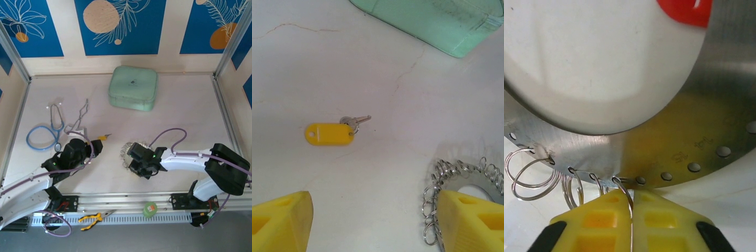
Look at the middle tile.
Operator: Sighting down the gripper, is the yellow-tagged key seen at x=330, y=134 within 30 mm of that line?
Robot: no
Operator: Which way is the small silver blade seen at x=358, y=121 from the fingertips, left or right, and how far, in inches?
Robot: left 0.7 in
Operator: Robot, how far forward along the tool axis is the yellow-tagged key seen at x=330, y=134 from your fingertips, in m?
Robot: roughly 0.116 m
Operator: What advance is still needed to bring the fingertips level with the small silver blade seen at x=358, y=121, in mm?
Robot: roughly 146 mm
